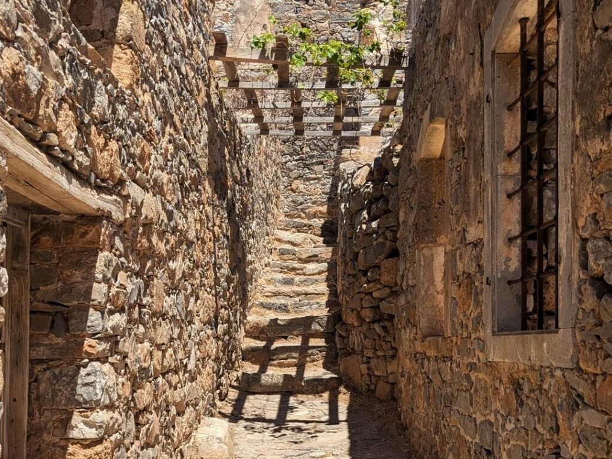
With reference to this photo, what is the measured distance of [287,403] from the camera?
7.50 metres

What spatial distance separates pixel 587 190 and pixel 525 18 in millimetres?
1367

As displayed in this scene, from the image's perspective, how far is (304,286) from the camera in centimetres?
1034

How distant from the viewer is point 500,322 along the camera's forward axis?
11.6 feet

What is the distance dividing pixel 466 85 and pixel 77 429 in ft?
9.65

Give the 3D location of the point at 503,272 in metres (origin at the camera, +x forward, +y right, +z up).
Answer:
(3.54, 1.00, -0.22)

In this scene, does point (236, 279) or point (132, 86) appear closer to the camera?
point (132, 86)

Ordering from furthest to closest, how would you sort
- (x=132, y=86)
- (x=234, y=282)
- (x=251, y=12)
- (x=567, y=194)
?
(x=251, y=12), (x=234, y=282), (x=132, y=86), (x=567, y=194)

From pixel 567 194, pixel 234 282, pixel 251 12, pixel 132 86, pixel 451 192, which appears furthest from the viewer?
pixel 251 12

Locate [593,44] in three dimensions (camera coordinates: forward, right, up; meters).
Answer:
(2.31, 0.94, 0.61)

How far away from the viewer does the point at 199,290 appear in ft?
19.0

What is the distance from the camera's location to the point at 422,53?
19.8 feet

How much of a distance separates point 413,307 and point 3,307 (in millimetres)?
4316

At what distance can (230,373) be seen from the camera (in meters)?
7.66

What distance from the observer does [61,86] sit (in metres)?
2.77

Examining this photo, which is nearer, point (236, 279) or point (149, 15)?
point (149, 15)

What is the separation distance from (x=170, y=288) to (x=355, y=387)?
3704 mm

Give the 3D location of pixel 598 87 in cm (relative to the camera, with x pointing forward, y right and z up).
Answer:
(225, 94, 45)

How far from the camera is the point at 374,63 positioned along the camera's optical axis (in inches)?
256

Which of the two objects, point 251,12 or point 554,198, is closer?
point 554,198

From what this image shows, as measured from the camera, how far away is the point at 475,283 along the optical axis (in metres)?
4.03

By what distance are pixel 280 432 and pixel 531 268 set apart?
378cm

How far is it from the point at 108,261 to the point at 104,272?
0.07m
